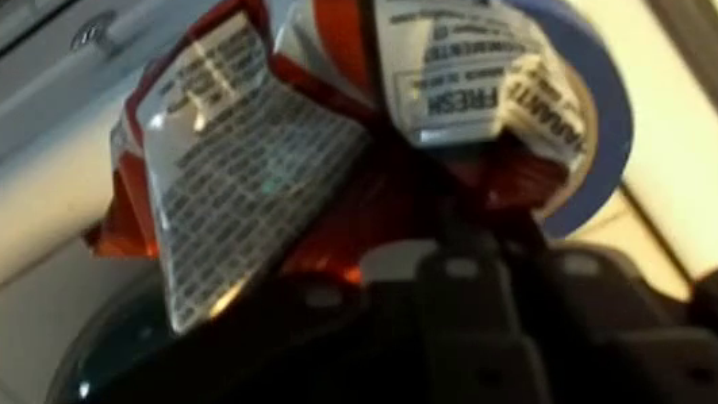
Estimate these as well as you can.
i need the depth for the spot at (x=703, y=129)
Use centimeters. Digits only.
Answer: 38.4
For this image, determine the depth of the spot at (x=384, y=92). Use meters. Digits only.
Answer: 0.155
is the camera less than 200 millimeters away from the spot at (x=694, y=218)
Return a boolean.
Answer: false
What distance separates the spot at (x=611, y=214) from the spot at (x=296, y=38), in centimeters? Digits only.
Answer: 27.0
